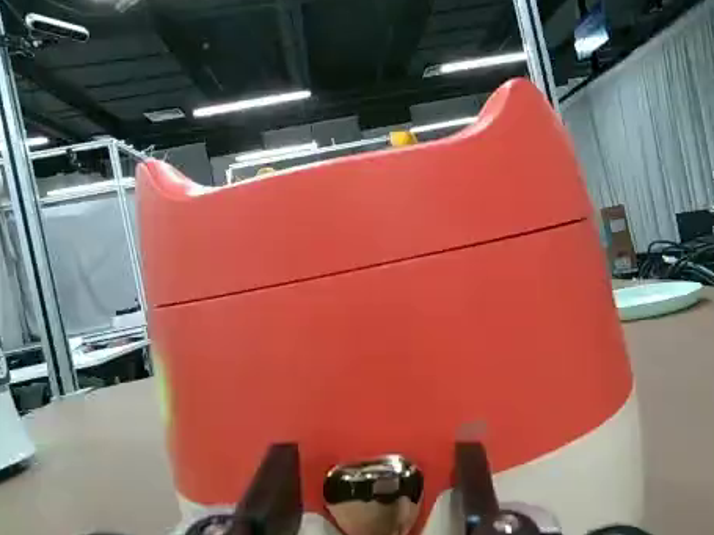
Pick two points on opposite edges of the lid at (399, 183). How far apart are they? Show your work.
Real size ≈ 13.9 cm
Opposite edges: (141, 241), (570, 146)
Size in pixels = √((570 - 141)² + (241 - 146)²) = 439 px
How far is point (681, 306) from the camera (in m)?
0.798
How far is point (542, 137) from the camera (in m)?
0.182
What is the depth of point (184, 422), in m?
0.183
